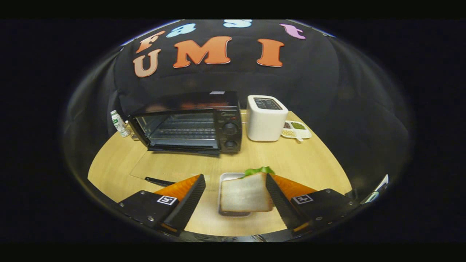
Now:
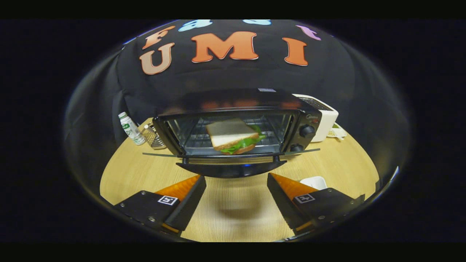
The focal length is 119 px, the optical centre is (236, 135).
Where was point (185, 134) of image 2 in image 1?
[151, 128]
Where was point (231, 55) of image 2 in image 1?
[206, 60]
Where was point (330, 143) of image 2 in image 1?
[287, 144]
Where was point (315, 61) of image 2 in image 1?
[291, 62]
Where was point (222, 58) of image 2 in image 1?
[198, 63]
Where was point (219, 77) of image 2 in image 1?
[195, 80]
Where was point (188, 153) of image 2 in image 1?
[152, 142]
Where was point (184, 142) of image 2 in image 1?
[149, 134]
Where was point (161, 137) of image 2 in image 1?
[133, 130]
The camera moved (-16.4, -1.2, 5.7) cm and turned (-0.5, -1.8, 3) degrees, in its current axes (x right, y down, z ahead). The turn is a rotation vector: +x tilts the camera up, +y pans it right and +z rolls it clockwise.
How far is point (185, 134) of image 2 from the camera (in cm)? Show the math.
Match in image 1: (151, 128)
Lens distortion: too large to triangulate
Depth by eye ≈ 31.9 cm
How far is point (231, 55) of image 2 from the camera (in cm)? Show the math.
Match in image 1: (206, 60)
Lens distortion: too large to triangulate
Depth by eye ≈ 50.9 cm
